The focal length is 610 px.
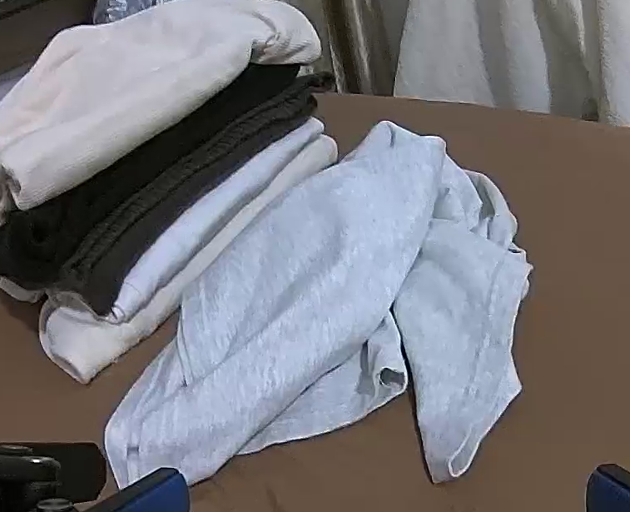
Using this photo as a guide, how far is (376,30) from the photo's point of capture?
4.542 feet

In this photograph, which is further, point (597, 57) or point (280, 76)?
point (597, 57)

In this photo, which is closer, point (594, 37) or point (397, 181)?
point (397, 181)

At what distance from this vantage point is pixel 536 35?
90.1 centimetres

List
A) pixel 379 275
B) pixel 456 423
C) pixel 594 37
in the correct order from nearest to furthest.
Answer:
pixel 456 423
pixel 379 275
pixel 594 37

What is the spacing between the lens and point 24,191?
44.9 cm

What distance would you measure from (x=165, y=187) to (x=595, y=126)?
0.508 metres

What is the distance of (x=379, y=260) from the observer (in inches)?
18.19

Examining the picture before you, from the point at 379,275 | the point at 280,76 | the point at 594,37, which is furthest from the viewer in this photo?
the point at 594,37

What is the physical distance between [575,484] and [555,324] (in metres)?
0.138

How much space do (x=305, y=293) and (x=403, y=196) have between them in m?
0.119

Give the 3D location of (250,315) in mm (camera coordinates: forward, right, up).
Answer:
(468, -50, -45)

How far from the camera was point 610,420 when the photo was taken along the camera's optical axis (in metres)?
0.354

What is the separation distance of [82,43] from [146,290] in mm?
295

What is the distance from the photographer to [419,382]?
40.3 cm

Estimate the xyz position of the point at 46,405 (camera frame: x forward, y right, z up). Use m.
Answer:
(0.503, -0.244, -0.126)

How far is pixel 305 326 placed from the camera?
1.400 ft

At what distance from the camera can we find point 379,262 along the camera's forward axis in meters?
0.462

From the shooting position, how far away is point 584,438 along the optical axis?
1.150ft

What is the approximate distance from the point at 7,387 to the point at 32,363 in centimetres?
3.5

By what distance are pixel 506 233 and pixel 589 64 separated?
495 millimetres

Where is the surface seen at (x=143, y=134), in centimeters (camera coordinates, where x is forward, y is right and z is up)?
(50.9, -14.8, 10.6)

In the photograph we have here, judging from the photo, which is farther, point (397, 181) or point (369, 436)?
point (397, 181)
